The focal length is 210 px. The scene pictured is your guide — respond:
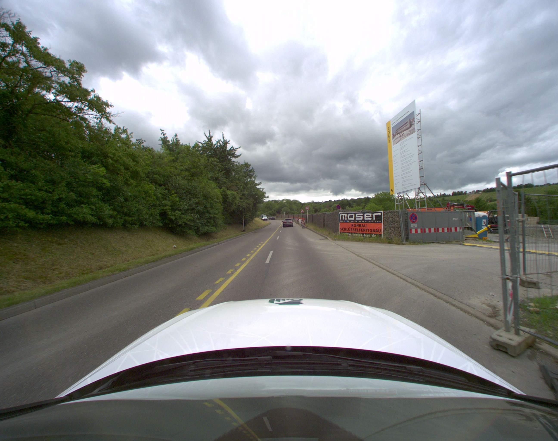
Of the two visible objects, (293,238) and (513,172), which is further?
(293,238)

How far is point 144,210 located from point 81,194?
2607mm

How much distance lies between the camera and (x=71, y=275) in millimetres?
5770

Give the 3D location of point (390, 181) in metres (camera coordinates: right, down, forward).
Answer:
(8.11, -2.84, 15.77)

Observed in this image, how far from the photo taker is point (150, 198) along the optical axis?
36.2 feet

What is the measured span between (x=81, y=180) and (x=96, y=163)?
149 centimetres

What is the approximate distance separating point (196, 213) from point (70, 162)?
25.6ft

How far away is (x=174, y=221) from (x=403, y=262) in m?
12.0

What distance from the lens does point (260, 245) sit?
1291 centimetres

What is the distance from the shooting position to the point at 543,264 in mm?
6059

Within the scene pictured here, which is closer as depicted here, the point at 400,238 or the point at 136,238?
the point at 136,238

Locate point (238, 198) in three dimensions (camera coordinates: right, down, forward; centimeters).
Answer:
(-517, -241, 2432)

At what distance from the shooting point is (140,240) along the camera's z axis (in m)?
9.86

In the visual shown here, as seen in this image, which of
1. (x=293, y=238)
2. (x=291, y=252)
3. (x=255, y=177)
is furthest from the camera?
(x=255, y=177)

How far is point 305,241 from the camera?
14221 millimetres

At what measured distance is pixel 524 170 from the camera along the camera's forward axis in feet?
7.60

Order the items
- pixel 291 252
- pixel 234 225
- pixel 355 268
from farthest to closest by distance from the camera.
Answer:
pixel 234 225
pixel 291 252
pixel 355 268

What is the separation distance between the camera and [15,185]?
217 inches

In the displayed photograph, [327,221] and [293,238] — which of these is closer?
[293,238]

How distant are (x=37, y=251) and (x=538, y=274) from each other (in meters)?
13.3

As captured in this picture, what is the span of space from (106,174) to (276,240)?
10513 millimetres

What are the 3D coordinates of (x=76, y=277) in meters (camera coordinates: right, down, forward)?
(-5.55, 1.53, 5.62)

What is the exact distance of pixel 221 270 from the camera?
652 centimetres
